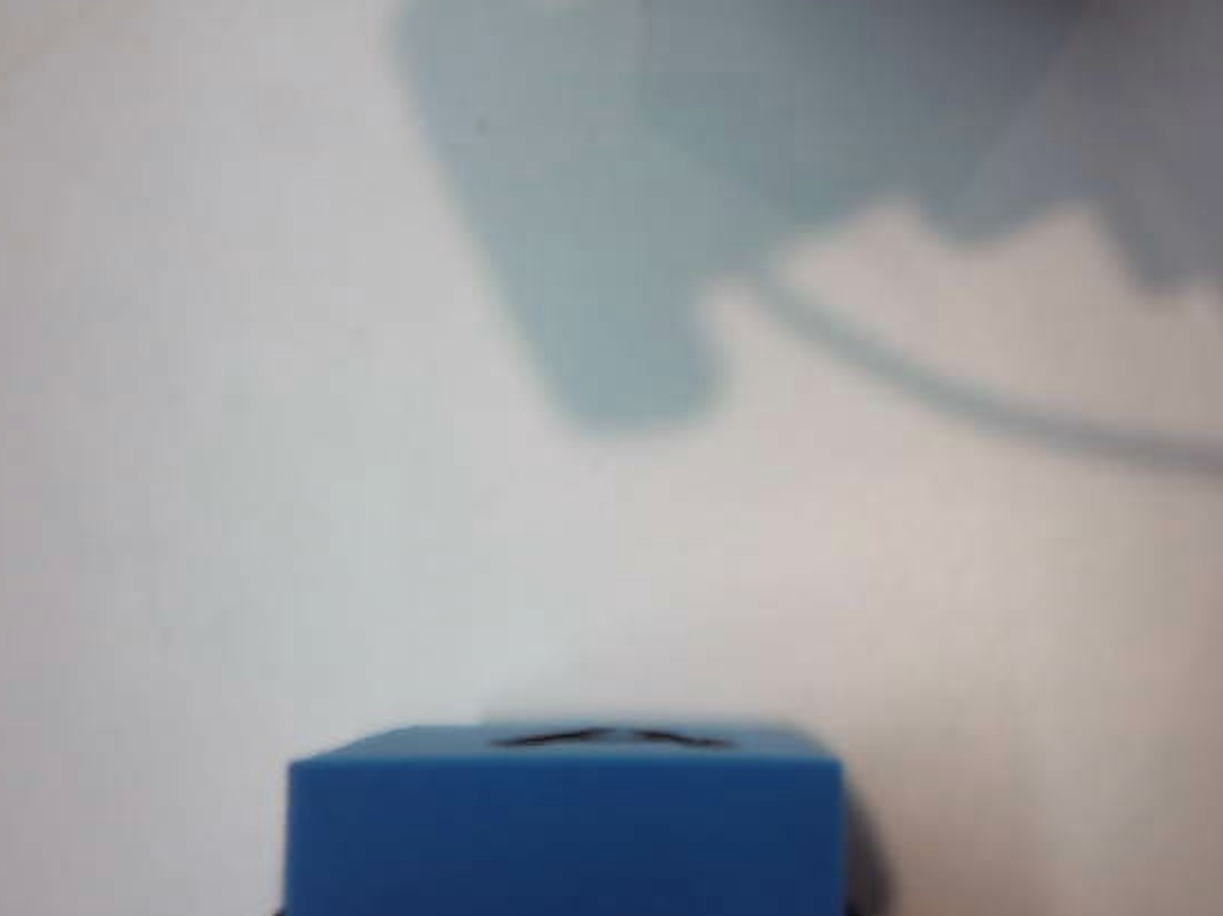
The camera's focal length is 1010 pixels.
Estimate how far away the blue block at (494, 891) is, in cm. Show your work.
Actual size ≈ 4.8 cm
Endpoints: (287, 891), (843, 891)
Apparent size = 843 - 287 = 556 px
Distance from the camera = focal length × actual size / apparent size = 1010 × 4.8 / 556 = 8.7 cm
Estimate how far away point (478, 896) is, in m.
0.09
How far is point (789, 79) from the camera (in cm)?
16.4
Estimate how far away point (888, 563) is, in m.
0.15
